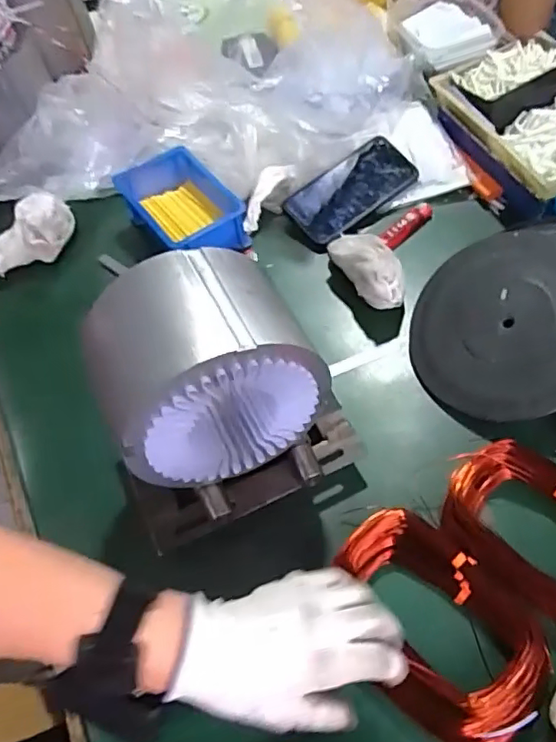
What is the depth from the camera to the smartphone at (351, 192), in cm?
69.7
